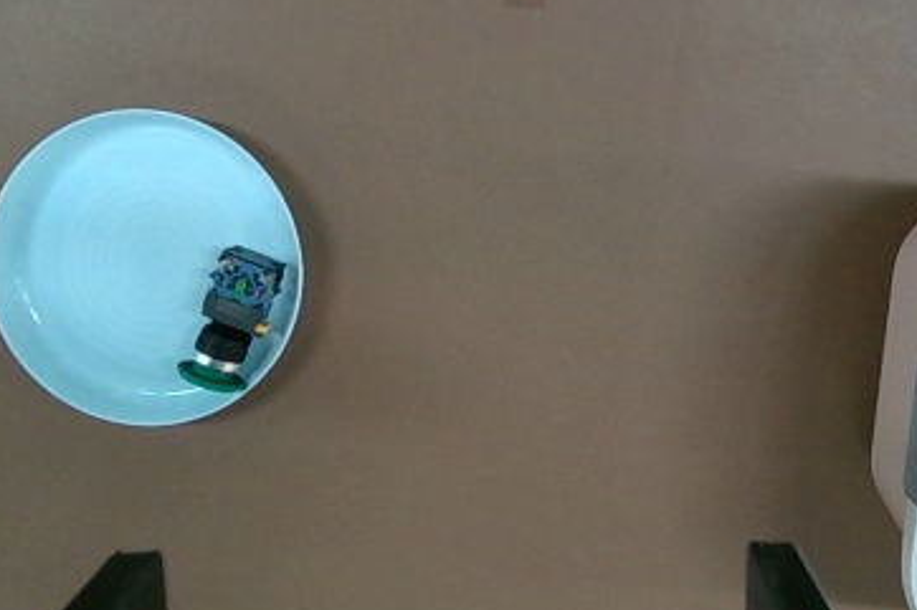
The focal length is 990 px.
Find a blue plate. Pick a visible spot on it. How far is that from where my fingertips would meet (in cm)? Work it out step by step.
Where the fingertips would meet: at (463, 564), depth ≈ 16.4 cm
Blue plate: at (100, 246), depth ≈ 58.0 cm
Forward = object depth − fingertip depth = 58.0 − 16.4 = 41.6 cm
Right of the fingertips ≈ -24.1 cm
Down from the fingertips ≈ -3.1 cm
Straight-line distance = √(forward² + right² + down²) = √(41.6² + (-24.1)² + (-3.1)²) = 48.2 cm
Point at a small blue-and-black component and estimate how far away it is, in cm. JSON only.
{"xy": [234, 305], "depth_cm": 54.8}
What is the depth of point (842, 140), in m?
0.57
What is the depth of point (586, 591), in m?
0.60
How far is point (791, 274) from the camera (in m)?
0.58
